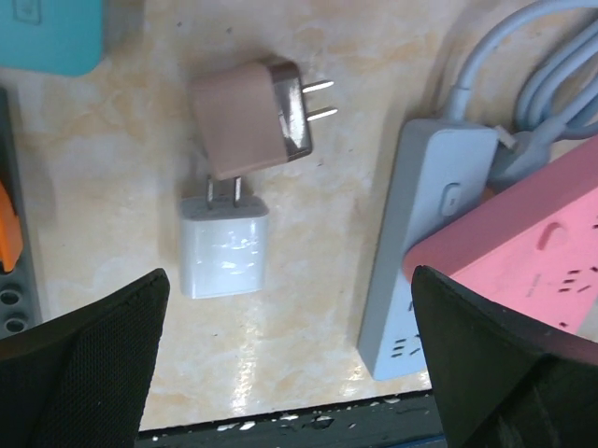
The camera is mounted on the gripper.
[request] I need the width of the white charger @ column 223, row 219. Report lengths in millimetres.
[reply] Approximately 40 mm
